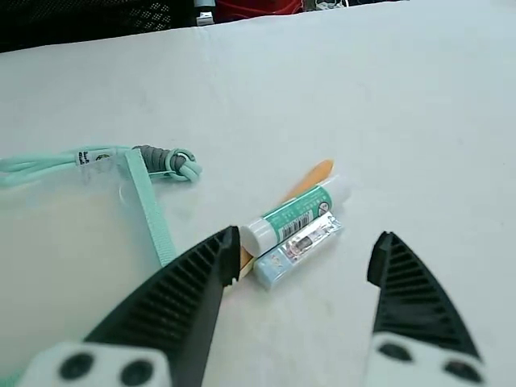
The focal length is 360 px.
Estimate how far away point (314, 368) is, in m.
0.184
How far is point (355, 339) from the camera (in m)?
0.194
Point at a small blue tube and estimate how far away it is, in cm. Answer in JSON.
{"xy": [294, 246], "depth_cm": 20.8}
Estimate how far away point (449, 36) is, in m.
0.397
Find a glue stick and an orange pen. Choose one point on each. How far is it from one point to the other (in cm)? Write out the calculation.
Glue stick: pixel (294, 213), depth: about 21.6 cm
Orange pen: pixel (310, 178), depth: about 26.2 cm
Difference in the image plane: about 2.7 cm
Depth difference = 26.2 - 21.6 = 4.6 cm
Distance = sqrt(difference in the image plane^2 + depth difference^2) = sqrt(2.7^2 + 4.6^2) = 5.3 cm
